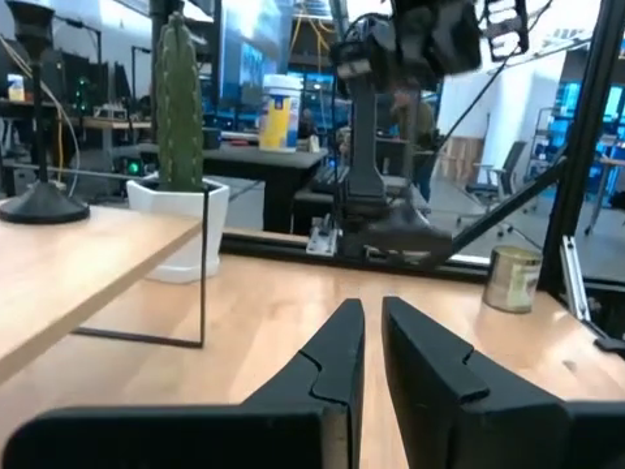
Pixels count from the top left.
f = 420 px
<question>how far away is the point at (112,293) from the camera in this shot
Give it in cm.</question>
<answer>The camera is 26.5cm from the point at (112,293).</answer>
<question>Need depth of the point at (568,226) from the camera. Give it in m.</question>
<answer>The point at (568,226) sits about 0.713m away.</answer>
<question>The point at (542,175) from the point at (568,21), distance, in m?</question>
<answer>I'd say 4.557m.</answer>
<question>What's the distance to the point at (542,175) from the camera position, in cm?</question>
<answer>Estimated at 70.8cm.</answer>
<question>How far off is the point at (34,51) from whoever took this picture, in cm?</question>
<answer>Somewhere near 35.0cm.</answer>
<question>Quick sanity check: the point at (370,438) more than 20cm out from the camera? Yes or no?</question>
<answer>yes</answer>
